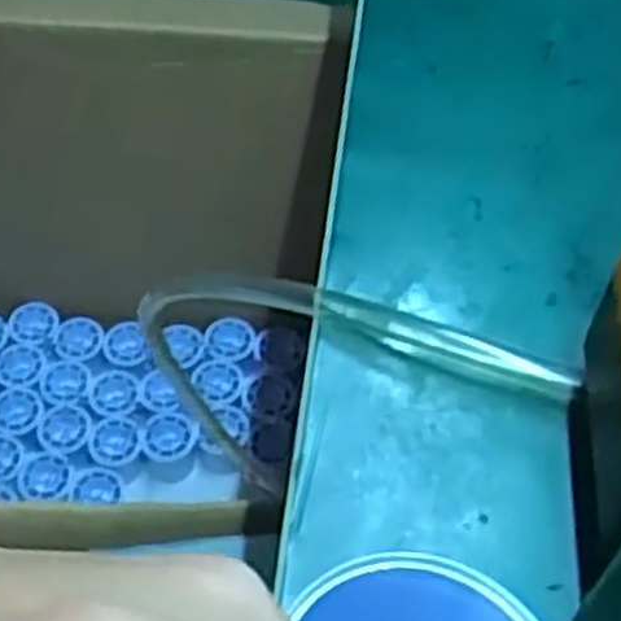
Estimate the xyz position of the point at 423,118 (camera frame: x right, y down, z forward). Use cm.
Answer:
(3.8, -6.5, 33.6)

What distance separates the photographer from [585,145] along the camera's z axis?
0.330 metres

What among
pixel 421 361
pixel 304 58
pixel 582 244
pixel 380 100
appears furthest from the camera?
pixel 304 58

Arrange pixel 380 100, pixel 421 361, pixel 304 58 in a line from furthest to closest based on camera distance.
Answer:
pixel 304 58
pixel 380 100
pixel 421 361

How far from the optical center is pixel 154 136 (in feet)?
2.972

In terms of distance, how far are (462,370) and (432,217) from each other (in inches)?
2.32

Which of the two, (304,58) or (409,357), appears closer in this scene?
(409,357)

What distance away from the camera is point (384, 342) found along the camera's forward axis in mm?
279

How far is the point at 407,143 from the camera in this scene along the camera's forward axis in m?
0.331

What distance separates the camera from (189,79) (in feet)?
2.821

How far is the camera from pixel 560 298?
0.293 m

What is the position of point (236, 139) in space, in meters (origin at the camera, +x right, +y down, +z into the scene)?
(-0.068, -0.157, 0.905)

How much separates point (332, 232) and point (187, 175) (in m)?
0.652

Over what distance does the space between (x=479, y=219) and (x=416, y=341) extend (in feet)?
0.182

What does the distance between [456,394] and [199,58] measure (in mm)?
634

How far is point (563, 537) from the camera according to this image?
264 millimetres

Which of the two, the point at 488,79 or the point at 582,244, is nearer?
the point at 582,244

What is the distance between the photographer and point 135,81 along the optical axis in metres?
0.862

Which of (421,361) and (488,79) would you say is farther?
(488,79)

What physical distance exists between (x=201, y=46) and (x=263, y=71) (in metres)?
0.059

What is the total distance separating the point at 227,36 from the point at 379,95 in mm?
522

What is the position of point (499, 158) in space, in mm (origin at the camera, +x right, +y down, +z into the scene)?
(60, -49, 326)

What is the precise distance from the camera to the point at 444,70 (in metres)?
0.350
